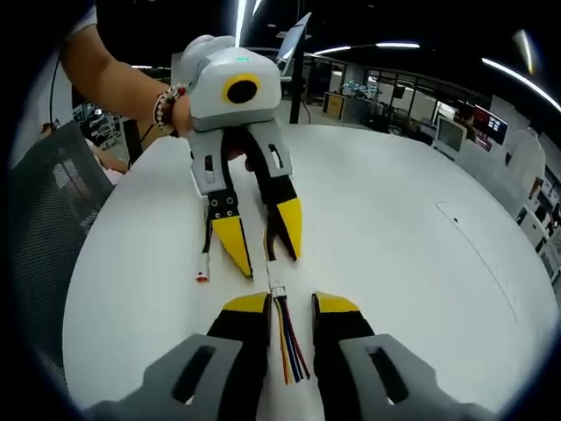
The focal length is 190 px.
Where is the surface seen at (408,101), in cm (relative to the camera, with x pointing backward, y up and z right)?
(-356.4, 306.0, 330.6)

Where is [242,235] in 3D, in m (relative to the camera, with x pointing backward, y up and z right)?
(-0.136, -0.016, -0.034)

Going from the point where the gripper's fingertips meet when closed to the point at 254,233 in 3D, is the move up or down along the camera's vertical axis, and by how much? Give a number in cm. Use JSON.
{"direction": "up", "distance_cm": 3.5}

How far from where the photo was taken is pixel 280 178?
0.155m

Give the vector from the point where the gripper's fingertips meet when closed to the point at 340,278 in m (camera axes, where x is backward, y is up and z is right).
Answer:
(-0.024, -0.002, 0.035)

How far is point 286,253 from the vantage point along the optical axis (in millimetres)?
169

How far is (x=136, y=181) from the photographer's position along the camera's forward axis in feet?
0.810

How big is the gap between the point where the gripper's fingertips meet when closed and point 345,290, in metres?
0.042

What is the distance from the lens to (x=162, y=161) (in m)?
0.302

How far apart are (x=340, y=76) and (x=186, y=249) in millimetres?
6609

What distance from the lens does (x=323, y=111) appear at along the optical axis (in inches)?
186.90

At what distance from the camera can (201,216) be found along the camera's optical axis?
0.197 m

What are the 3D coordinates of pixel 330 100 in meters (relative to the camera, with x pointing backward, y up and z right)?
(-4.407, 3.160, 1.184)

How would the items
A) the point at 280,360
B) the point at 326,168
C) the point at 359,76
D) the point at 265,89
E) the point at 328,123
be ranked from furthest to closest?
the point at 359,76 > the point at 328,123 > the point at 326,168 > the point at 265,89 > the point at 280,360

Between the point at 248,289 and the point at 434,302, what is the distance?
181mm

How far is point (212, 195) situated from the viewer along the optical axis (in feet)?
0.442

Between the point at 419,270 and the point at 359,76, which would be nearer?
the point at 419,270

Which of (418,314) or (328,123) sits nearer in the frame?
(418,314)

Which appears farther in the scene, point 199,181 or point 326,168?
point 326,168

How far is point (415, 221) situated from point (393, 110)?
5.236 m

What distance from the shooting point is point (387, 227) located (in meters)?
0.208

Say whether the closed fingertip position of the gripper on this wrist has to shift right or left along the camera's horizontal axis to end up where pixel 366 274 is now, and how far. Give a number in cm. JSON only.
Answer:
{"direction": "right", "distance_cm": 6.2}

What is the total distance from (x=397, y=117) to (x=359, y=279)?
5.256 meters

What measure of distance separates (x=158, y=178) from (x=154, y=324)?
0.243 m

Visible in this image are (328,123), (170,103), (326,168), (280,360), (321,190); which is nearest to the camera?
(280,360)

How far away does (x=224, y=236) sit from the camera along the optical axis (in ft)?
0.430

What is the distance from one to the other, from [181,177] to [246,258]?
0.679 ft
